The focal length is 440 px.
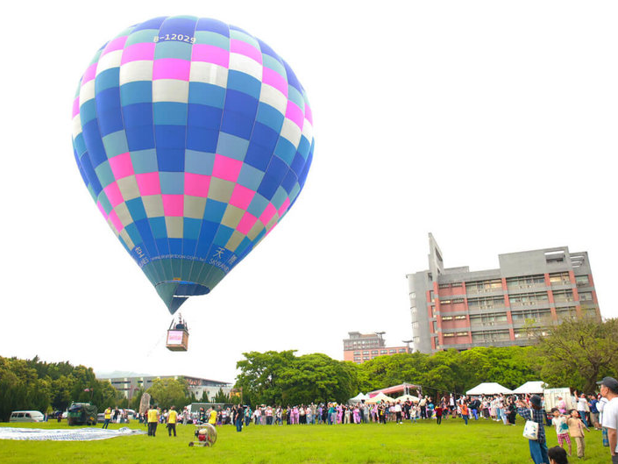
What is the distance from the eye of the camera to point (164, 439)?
60.5 feet

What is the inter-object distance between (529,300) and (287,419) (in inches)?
2312

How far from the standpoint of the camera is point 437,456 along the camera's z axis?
10909 mm

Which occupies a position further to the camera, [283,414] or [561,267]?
[561,267]

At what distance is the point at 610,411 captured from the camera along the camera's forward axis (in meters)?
5.27

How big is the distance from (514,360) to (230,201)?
52.9 m

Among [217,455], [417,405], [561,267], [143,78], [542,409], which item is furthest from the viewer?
[561,267]

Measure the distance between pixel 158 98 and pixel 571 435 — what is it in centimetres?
1733

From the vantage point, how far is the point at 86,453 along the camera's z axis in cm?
1260

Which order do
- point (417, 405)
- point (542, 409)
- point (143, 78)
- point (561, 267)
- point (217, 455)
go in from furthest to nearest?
point (561, 267) → point (417, 405) → point (143, 78) → point (217, 455) → point (542, 409)

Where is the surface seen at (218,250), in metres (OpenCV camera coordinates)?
(-3.74, 0.76, 18.27)

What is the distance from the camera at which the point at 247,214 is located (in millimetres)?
18716

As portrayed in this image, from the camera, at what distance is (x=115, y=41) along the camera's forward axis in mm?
18895

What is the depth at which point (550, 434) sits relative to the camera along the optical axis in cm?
1624

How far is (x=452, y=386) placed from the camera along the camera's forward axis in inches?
2103

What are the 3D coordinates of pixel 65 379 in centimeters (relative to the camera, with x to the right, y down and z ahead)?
(-3841, 2321, 6996)

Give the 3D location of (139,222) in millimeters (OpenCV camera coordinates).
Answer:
(-6806, -389, 17803)

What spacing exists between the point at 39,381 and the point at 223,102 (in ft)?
203

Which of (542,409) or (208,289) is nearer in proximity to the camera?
(542,409)

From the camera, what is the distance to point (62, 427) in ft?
92.9

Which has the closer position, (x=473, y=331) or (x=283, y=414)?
(x=283, y=414)

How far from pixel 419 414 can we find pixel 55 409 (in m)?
66.1

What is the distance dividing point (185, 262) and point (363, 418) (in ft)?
71.3
